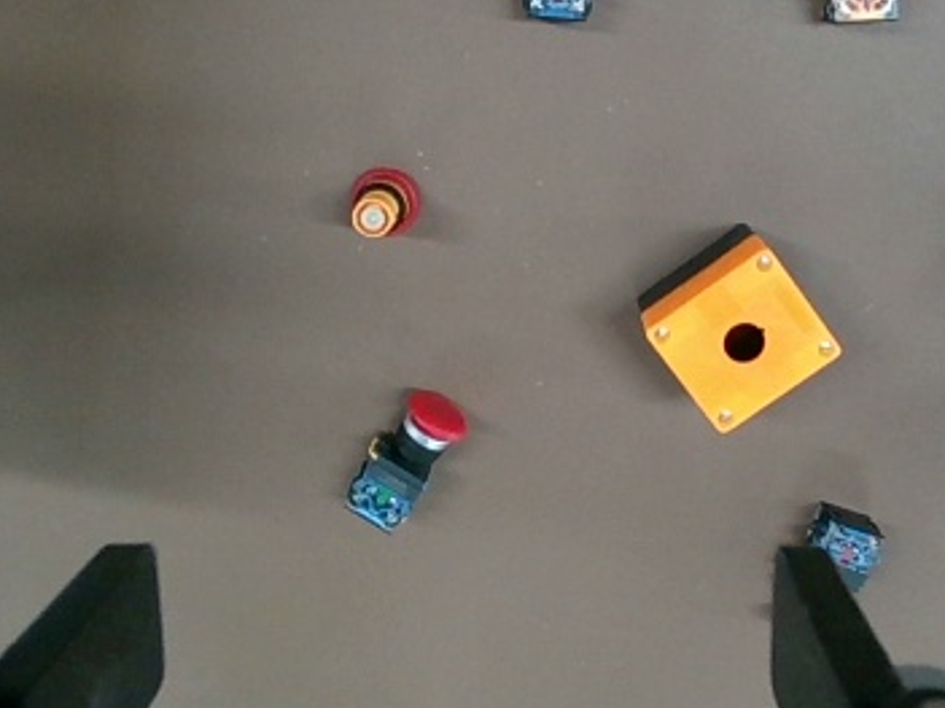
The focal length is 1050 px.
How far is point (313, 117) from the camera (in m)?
0.58
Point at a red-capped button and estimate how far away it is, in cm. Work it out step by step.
Position in the image: (429, 413)
Opposite edges: (414, 393), (462, 440)
Size in the image = sqrt((462 - 414)^2 + (440 - 393)^2) = 67 px
Actual size: about 3.8 cm
Distance from the camera = focal length * actual size / size in the image = 1050 * 3.8 / 67 = 59.6 cm
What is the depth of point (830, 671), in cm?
12.0
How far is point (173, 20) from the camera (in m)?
0.56
